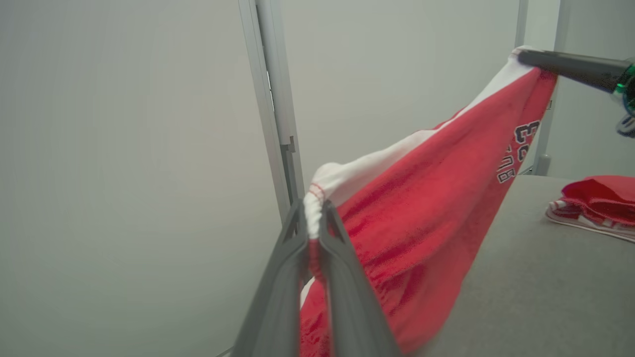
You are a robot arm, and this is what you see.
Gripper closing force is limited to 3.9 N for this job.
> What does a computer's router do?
A router forwards data between networks, such as a home network and the internet.
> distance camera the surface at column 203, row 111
Somewhere near 15.4 inches.
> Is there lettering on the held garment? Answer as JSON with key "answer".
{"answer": "yes"}
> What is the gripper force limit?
3.9 N
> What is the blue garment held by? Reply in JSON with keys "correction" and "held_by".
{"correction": "the garment is red and white, not blue", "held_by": "robot grippers"}
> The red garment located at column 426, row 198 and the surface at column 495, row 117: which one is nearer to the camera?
The nearer one is the red garment located at column 426, row 198.
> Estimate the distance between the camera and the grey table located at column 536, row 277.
I'd say 9.5 inches.
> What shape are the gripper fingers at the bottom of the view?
Long and tapered
